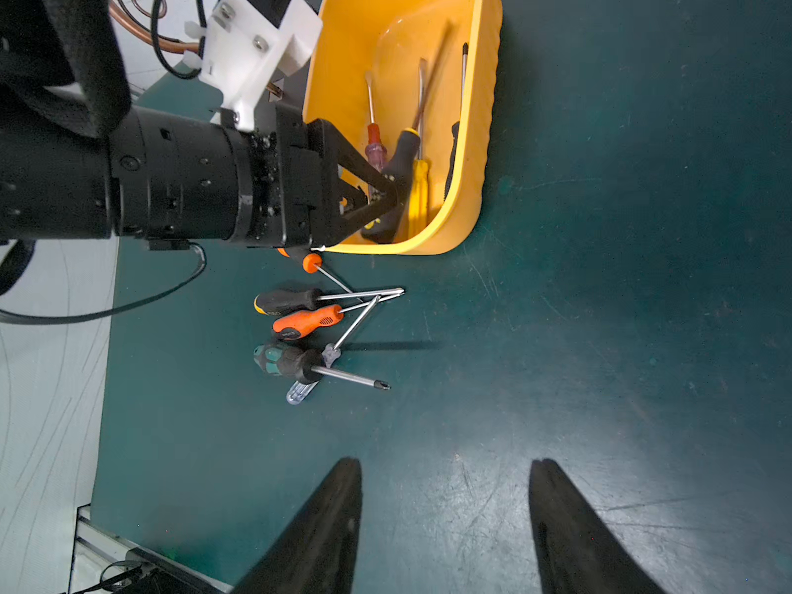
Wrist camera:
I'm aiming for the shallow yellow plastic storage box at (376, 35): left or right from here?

left

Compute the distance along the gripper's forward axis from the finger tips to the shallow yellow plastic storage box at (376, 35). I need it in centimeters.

34.8 centimeters

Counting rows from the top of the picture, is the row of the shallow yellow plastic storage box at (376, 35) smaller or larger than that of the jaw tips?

smaller

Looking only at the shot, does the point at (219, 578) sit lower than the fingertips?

yes

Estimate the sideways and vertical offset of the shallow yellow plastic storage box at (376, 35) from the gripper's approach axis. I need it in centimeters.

left by 5.8 centimeters, then up by 15.4 centimeters

